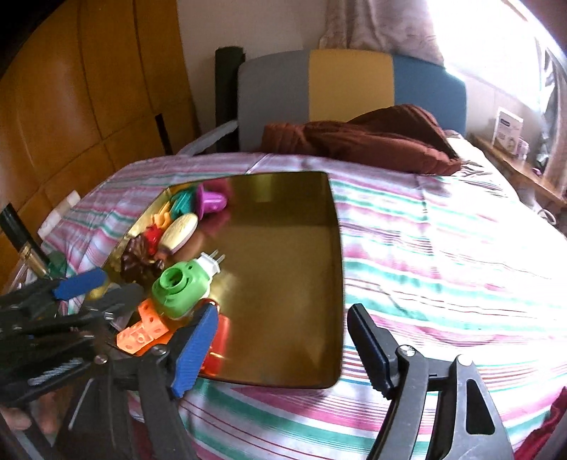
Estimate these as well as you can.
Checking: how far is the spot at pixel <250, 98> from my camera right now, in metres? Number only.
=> 0.820
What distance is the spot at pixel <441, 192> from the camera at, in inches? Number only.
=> 14.5
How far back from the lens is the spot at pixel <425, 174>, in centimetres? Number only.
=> 41.1
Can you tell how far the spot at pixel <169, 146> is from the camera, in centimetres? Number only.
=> 108.0
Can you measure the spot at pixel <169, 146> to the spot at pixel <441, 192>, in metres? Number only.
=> 1.335
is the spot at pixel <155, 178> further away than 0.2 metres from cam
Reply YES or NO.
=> YES
